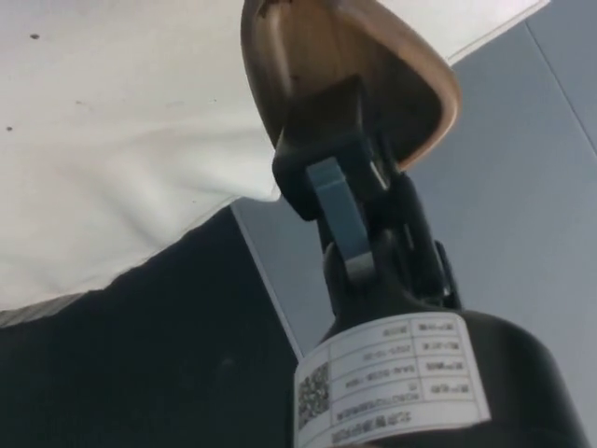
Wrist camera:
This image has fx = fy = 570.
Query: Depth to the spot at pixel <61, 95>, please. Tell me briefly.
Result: Close to 340 millimetres.
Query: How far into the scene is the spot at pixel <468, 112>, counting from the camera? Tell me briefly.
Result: That's 1158 millimetres.
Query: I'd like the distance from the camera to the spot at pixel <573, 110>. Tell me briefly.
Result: About 1067 millimetres.
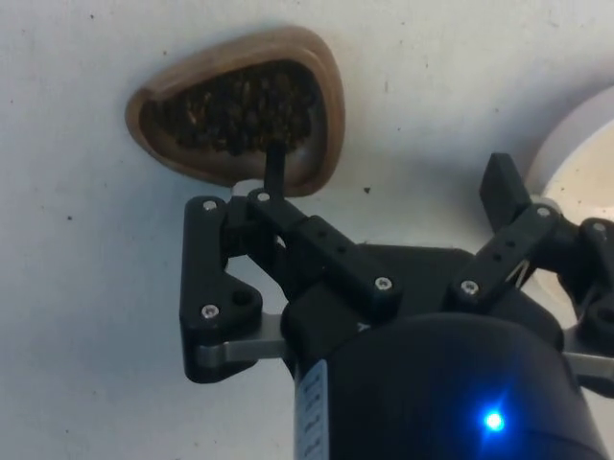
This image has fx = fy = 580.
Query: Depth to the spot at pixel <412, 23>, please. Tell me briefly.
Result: Close to 254 millimetres.
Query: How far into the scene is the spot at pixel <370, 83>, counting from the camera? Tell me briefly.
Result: That's 270 millimetres.
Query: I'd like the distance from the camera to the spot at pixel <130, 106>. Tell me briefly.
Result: About 256 millimetres.
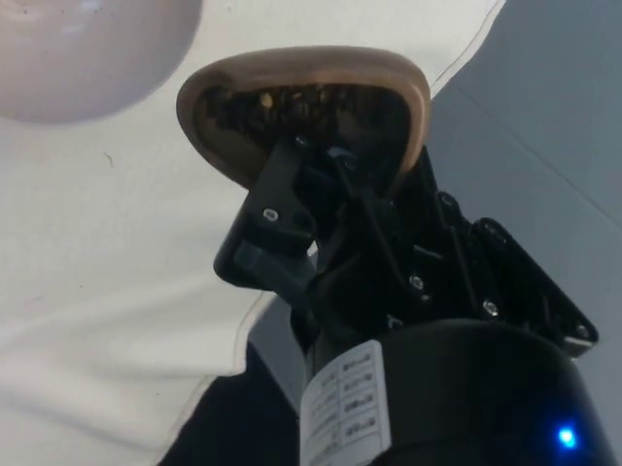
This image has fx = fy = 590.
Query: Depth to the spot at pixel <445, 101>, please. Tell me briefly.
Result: Close to 1170 millimetres.
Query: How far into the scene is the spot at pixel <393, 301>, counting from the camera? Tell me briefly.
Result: That's 135 millimetres.
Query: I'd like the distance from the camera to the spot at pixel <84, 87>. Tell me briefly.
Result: About 298 millimetres.
